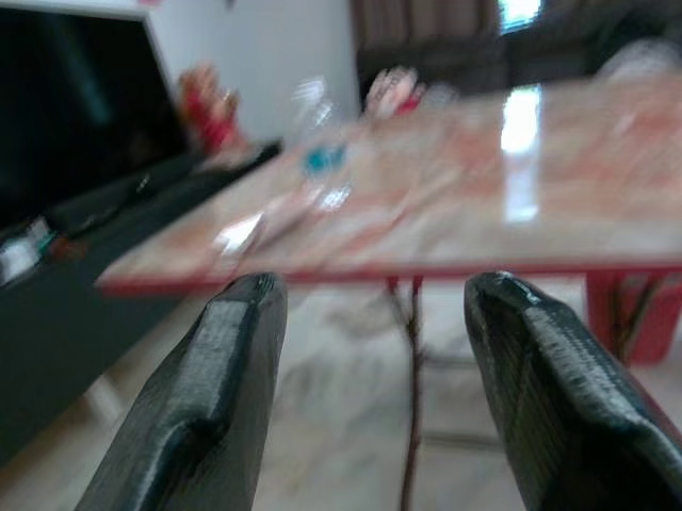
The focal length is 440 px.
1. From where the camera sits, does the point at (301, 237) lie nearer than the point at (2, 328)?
Yes.
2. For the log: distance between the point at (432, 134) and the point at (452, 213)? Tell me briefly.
The estimated distance from the point at (452, 213) to the point at (432, 134) is 39cm.
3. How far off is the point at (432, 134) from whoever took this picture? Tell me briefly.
From the lens, the point at (432, 134) is about 77cm away.
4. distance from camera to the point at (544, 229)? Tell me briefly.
The estimated depth of the point at (544, 229) from the camera is 35cm.
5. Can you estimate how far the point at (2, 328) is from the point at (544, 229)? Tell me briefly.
The direct distance between the point at (544, 229) and the point at (2, 328) works out to 105cm.
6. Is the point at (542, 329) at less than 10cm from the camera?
Yes.
